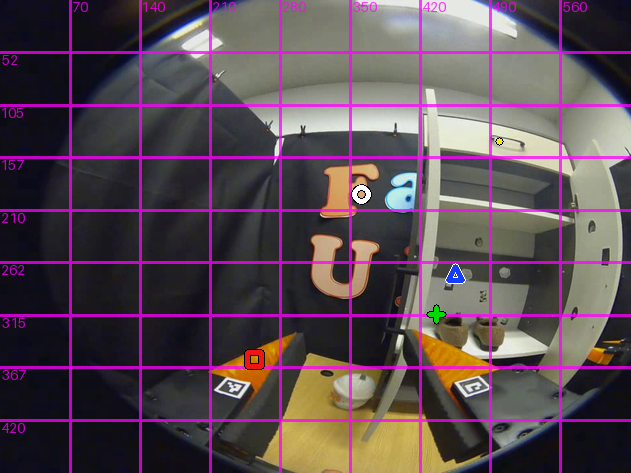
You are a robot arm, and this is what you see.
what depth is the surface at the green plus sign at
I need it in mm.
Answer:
638 mm
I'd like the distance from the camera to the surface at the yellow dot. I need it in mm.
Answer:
396 mm
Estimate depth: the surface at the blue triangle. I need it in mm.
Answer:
637 mm
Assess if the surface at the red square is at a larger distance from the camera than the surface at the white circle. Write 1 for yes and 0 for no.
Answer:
0
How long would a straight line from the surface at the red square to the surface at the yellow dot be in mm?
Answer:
782 mm
